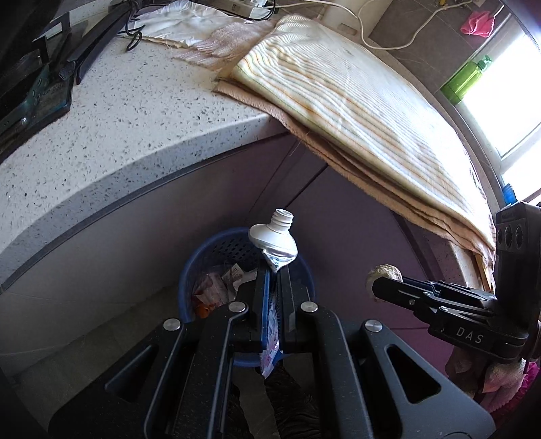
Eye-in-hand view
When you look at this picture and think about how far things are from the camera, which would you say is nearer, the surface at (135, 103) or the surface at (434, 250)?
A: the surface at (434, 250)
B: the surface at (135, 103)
B
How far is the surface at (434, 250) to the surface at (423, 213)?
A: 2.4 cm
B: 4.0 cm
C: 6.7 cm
C
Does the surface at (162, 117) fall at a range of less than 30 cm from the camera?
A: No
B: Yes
B
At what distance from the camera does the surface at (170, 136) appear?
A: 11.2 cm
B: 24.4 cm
A
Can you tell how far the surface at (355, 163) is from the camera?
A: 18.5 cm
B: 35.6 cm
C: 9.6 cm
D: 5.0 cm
A
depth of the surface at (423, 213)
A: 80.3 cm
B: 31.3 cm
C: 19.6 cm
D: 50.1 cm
C
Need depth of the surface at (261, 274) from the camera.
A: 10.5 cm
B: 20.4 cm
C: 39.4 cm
A
